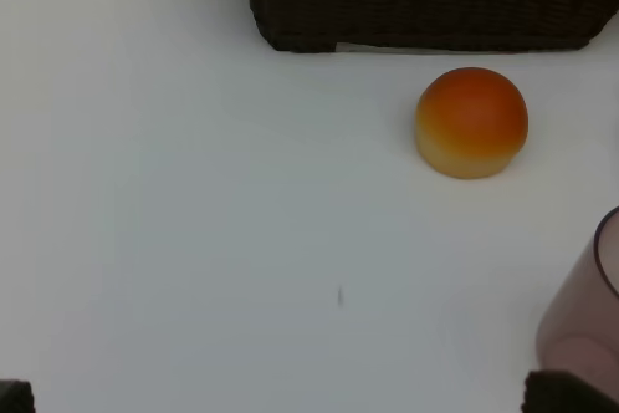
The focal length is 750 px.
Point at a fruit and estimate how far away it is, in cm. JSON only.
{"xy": [471, 118], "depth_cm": 44.0}
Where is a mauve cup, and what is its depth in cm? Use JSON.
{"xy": [593, 329], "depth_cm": 32.5}
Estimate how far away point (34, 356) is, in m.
0.393
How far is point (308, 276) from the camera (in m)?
0.423
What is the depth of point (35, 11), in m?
0.550
